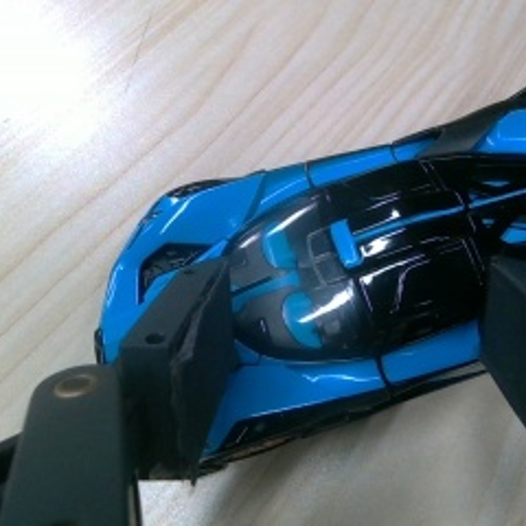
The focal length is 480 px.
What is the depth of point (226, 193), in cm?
11.4
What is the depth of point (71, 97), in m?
0.170
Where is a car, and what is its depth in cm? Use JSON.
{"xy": [353, 237], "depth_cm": 9.2}
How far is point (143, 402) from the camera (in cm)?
6.8
